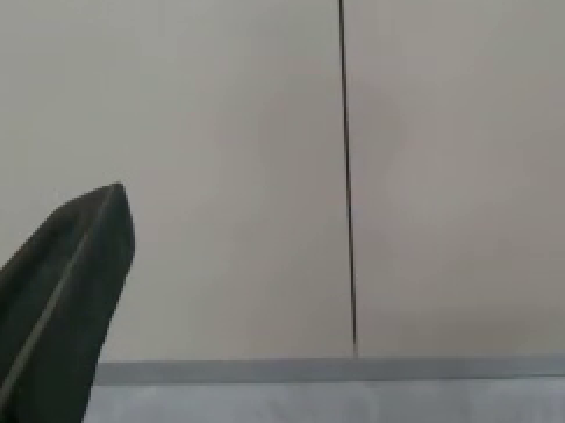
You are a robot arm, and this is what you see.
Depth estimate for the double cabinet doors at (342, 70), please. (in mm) approximately 546 millimeters
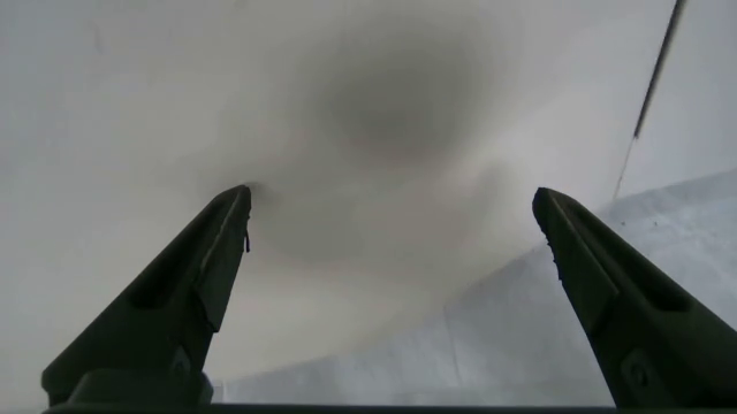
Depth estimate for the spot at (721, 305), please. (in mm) approximately 466 millimeters
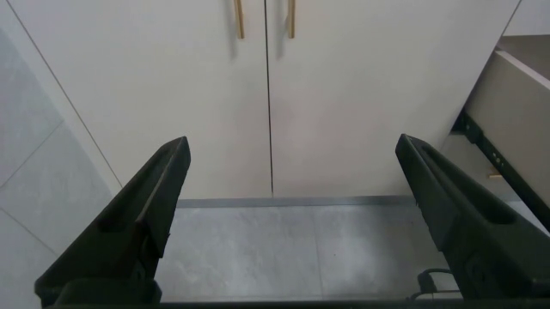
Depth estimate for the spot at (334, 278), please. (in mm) approximately 717 millimeters
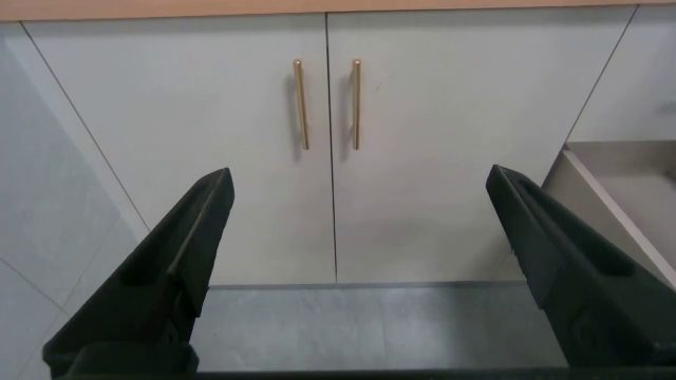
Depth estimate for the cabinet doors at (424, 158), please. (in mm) approximately 600 millimeters
